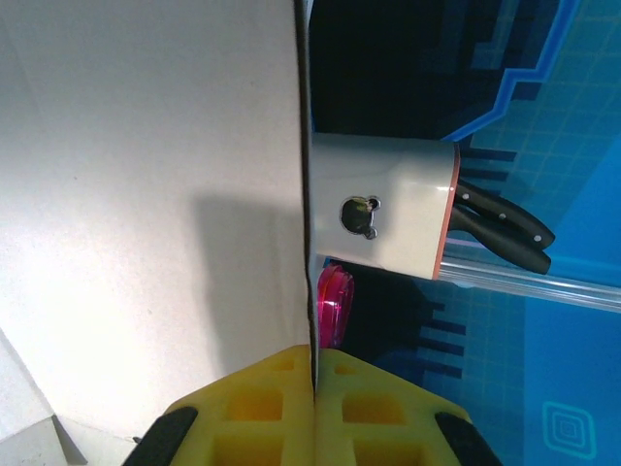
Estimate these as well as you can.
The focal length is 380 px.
* **point (540, 266) observed depth:** 40 cm
* **straight-line distance point (540, 266) to point (586, 341):** 43 cm
* **measured distance point (255, 423) to point (128, 136):** 7 cm
* **point (476, 225) → point (26, 440) length:** 40 cm
* **point (476, 225) distance to camera:** 41 cm
* **farther from viewpoint point (586, 341) vs point (26, 440):** point (586, 341)
